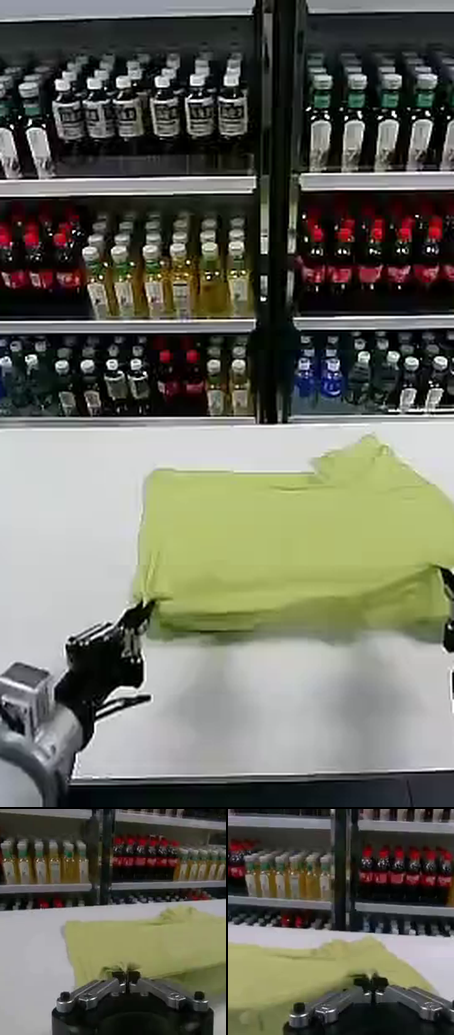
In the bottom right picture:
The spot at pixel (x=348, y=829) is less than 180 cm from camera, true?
Yes.
